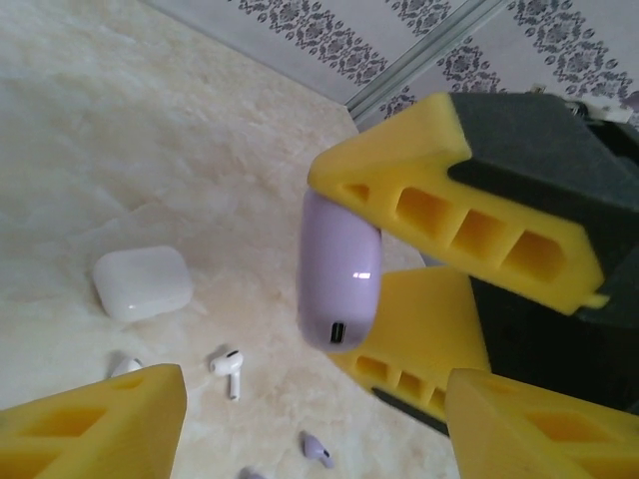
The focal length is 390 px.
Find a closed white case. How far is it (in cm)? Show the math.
Position in the image: (142, 281)
Opposite edges: (98, 294), (187, 268)
Size in pixels = sqrt((187 - 98)^2 + (294 - 268)^2) = 93 px
True size ≈ 5.7 cm
Depth = focal length * true size / size in pixels = 390 * 5.7 / 93 = 23.9 cm
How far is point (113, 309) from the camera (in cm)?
22.4
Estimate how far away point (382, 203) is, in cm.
8.7
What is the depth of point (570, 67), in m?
0.598
